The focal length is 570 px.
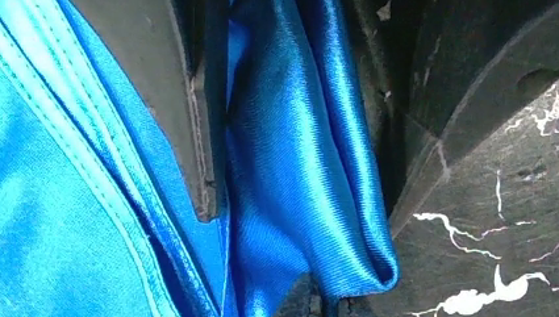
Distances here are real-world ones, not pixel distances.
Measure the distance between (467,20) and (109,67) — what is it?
108 millimetres

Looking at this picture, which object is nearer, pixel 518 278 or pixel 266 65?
pixel 266 65

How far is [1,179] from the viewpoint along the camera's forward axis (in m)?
0.187

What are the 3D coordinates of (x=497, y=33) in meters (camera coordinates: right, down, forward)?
(0.037, -0.021, 0.096)

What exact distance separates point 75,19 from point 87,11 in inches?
3.35

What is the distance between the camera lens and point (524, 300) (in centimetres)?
17.8

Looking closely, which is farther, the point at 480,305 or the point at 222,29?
the point at 480,305

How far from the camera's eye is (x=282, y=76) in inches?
5.40

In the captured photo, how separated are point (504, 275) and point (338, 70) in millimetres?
94

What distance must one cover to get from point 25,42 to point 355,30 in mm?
100

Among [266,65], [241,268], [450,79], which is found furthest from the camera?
[241,268]

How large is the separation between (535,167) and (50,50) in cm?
15.4

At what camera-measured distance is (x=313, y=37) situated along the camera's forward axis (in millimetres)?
142

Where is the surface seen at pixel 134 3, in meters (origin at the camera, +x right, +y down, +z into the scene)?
(-0.022, -0.024, 0.095)

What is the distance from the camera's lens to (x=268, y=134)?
14.0 centimetres

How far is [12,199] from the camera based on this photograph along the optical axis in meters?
0.187

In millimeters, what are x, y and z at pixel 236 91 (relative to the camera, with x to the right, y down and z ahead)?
(-11, -17, 152)

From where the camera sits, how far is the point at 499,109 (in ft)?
0.364

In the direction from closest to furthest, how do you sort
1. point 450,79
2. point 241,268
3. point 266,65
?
point 450,79
point 266,65
point 241,268

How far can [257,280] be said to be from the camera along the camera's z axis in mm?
161

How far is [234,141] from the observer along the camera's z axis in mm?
154

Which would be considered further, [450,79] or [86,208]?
[86,208]

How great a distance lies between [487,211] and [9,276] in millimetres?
153
